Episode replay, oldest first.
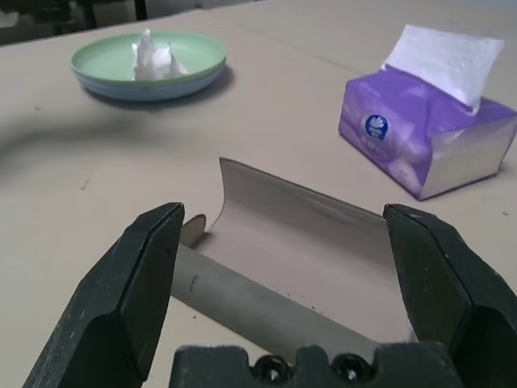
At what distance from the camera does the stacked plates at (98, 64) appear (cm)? 48.3 cm.
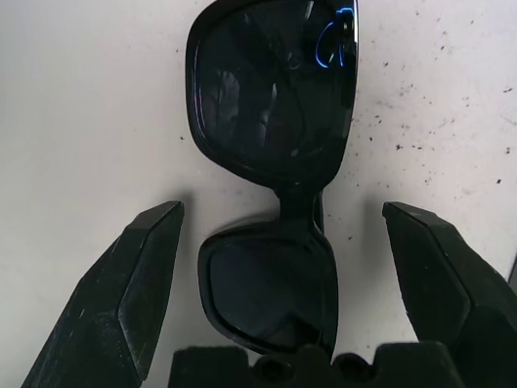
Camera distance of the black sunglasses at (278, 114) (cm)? 11.1 cm.
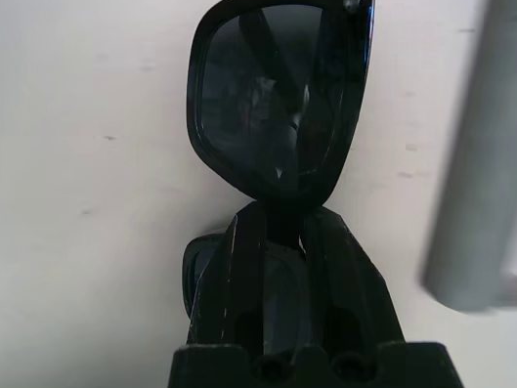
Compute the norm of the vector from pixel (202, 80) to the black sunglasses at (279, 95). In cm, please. 2.5 cm.
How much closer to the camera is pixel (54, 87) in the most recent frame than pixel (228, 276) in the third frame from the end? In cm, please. 9.0 cm.
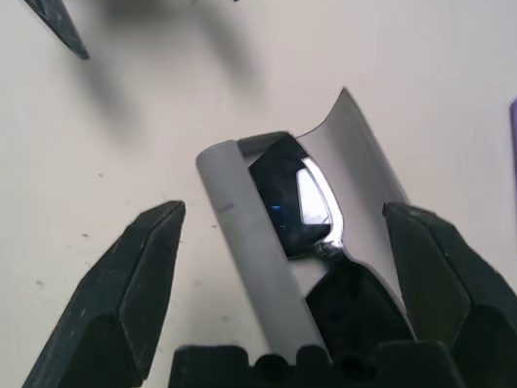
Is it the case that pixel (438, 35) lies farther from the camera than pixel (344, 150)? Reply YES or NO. YES.
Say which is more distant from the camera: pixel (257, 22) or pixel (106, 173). Pixel (257, 22).
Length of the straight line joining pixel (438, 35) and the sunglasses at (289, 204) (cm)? 21.1 cm.
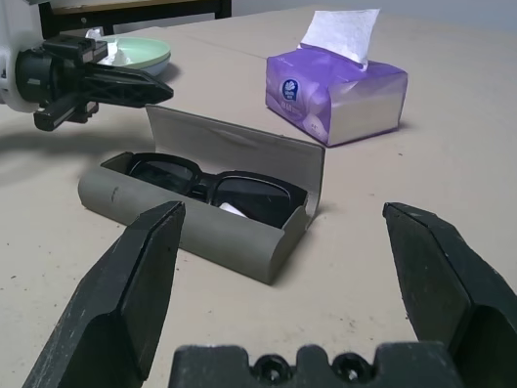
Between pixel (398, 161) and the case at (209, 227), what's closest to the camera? The case at (209, 227).
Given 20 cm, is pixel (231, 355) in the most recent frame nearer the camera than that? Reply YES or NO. YES.
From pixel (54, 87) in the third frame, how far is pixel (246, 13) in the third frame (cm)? 7.0 cm.
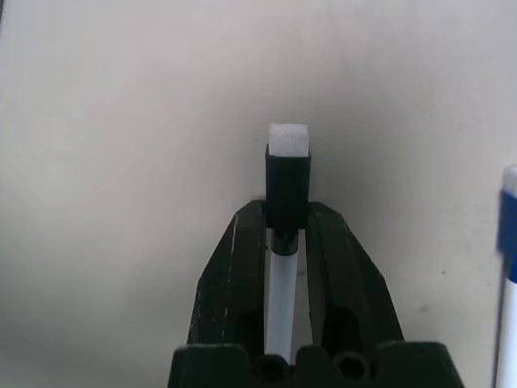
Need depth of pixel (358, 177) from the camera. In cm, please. 12.8 cm.
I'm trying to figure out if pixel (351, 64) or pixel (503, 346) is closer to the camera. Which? Pixel (351, 64).
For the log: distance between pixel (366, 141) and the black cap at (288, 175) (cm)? 2.8 cm.
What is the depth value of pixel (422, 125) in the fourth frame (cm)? 27.6 cm.
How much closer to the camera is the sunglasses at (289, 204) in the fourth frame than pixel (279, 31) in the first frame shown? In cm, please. 47.1 cm.
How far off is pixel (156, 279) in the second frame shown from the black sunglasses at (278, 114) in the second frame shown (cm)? 5.6 cm.
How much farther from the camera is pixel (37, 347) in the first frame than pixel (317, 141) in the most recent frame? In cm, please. 8.0 cm.
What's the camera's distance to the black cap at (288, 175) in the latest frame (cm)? 11.7 cm.
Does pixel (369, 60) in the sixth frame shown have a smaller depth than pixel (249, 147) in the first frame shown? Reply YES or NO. YES.
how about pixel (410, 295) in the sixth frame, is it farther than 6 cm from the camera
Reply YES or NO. YES.
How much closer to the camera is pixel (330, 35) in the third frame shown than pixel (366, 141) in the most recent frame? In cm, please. 2.3 cm.
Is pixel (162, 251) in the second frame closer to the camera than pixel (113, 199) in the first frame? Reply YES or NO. YES.
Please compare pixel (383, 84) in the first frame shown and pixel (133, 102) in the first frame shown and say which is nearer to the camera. Pixel (383, 84) in the first frame shown.
